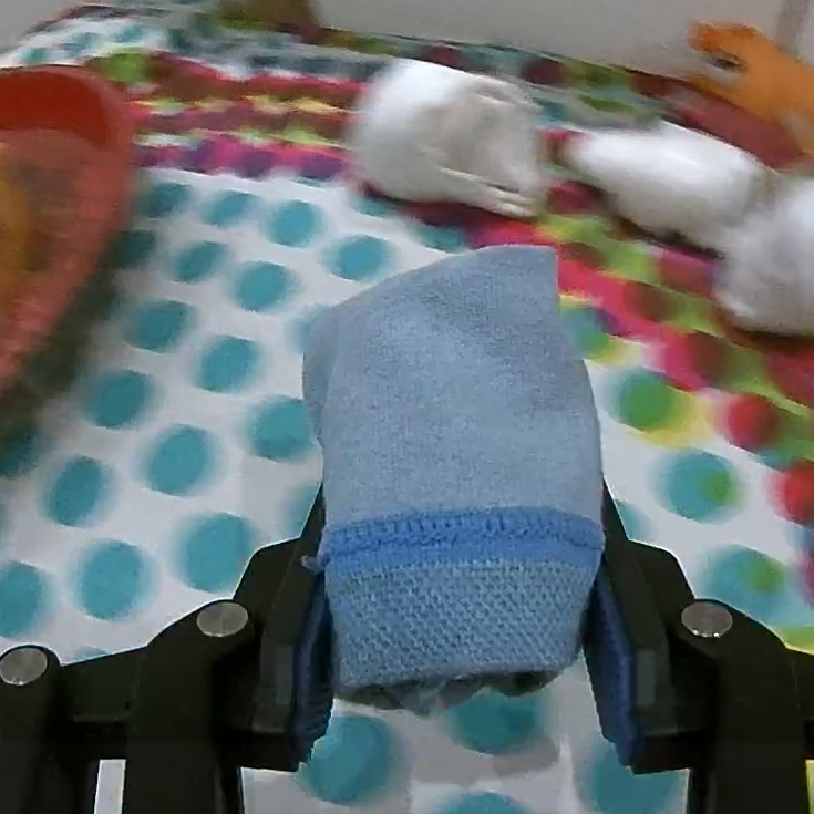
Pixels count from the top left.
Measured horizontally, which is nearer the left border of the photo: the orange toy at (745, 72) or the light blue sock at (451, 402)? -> The light blue sock
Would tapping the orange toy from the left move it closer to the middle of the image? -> No
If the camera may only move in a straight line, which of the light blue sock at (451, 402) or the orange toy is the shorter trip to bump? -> The light blue sock
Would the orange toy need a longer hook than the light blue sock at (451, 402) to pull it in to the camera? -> Yes
